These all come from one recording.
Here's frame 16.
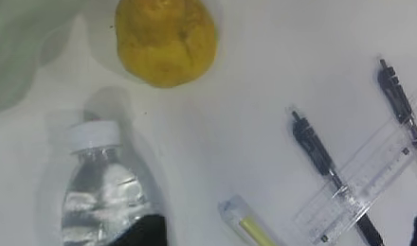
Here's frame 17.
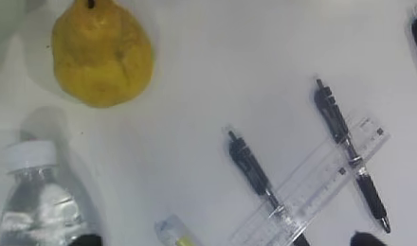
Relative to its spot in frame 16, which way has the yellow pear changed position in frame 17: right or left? left
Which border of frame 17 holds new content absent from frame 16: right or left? right
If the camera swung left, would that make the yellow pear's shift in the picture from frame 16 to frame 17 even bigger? no
